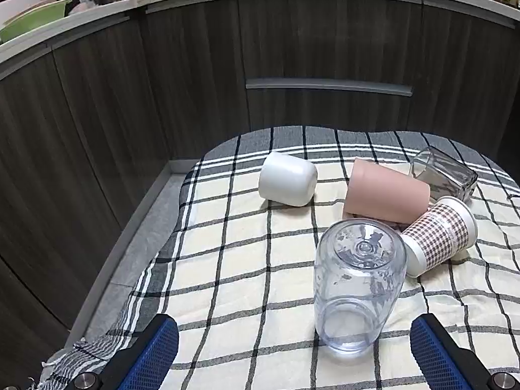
Q1. After a left-right mirror of this image, would the pink cup at pixel (386, 198) sit in the left or right half?
A1. left

Q2. With x set to the brown-checked paper cup at pixel (441, 236)'s center column, would img[:, x:] contain the white cup at pixel (289, 179)'s center?
A2. no

Q3. Which way should the gripper drift, left or right, to bump into the pink cup at pixel (386, 198)?
A3. right

Q4. In a mirror-image copy of this picture, where would the brown-checked paper cup at pixel (441, 236) be relative to the white cup at pixel (289, 179): right or left?
A4. left

